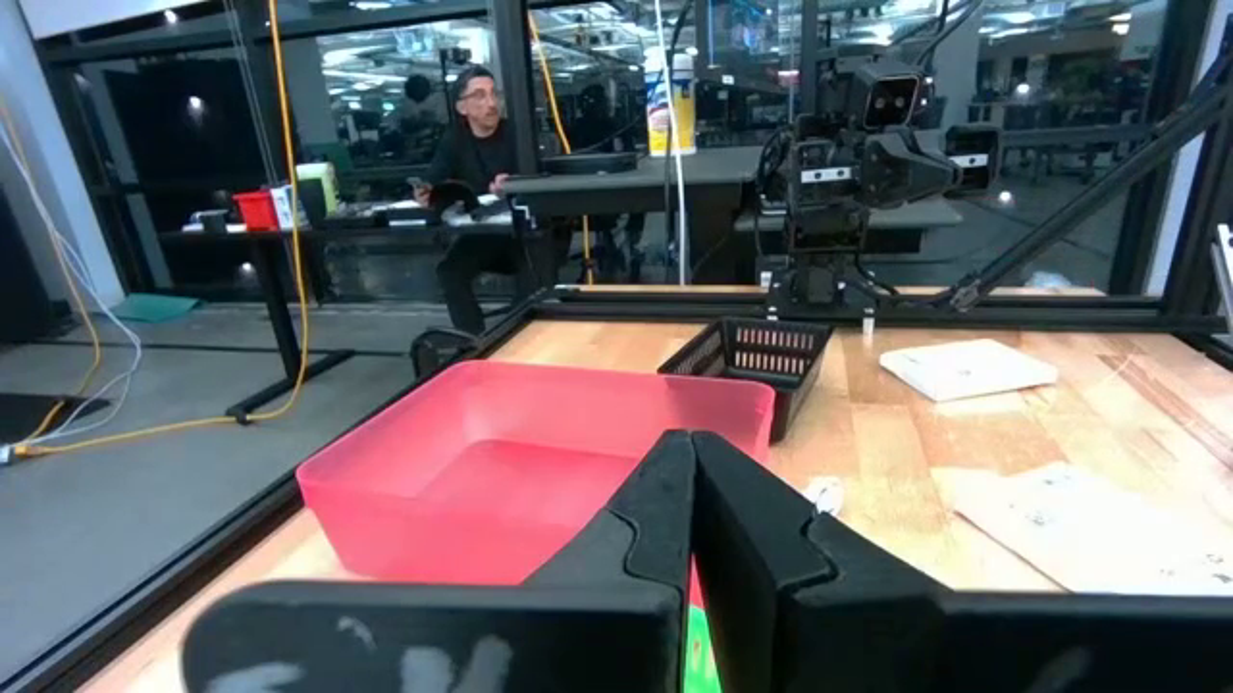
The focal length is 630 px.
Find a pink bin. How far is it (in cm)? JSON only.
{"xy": [459, 487], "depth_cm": 44.7}
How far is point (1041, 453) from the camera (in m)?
0.446
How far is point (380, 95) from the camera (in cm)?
326.2
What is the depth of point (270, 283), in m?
2.728
